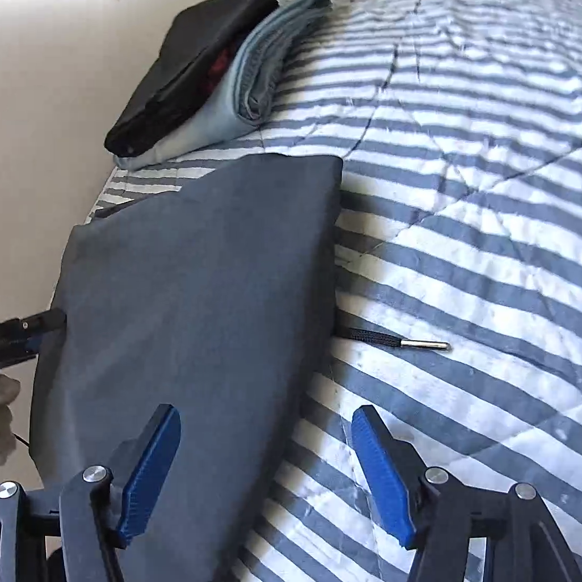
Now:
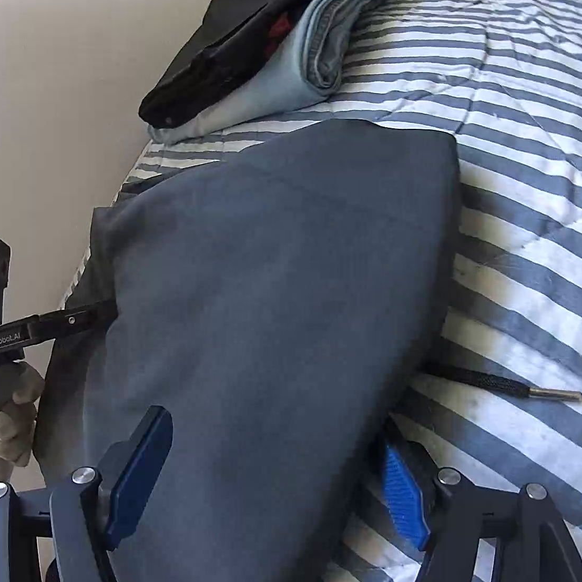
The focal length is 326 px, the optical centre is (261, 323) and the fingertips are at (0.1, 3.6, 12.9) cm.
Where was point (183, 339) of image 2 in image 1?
[137, 343]
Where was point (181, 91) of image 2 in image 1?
[139, 126]
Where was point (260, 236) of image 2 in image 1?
[193, 254]
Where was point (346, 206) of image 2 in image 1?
[251, 227]
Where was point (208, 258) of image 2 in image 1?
[157, 273]
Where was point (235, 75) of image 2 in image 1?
[183, 111]
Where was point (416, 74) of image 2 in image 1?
[329, 100]
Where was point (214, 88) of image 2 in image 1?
[166, 123]
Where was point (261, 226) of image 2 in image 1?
[193, 246]
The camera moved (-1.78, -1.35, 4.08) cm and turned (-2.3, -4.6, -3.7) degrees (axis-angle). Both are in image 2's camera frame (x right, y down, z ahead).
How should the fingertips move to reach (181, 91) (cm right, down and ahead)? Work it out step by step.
Same point in image 1: (139, 126)
Lens distortion: too large to triangulate
Depth ≈ 22.6 cm
Right of the camera ≈ -7.0 cm
Down from the camera ≈ -20.4 cm
Offset = (right, down, depth) - fingertips = (-7.0, -20.4, 22.6) - (0.1, 3.6, 12.9) = (-7.1, -24.0, 9.7) cm
Between the fingers? no
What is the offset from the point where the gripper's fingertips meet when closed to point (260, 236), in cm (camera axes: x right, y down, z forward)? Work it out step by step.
Same point in image 1: (193, 254)
Lens distortion: too large to triangulate
Depth ≈ 13.1 cm
Right of the camera = (x - centre x) * depth / focal length = (260 - 261) * 13.1 / 326 = 0.0 cm
Down from the camera = (y - centre y) * depth / focal length = (236 - 323) * 13.1 / 326 = -3.5 cm
Offset = (right, down, depth) - fingertips = (0.0, -3.5, 13.1) - (0.1, 3.6, 12.9) = (-0.1, -7.1, 0.2) cm
Between the fingers? no
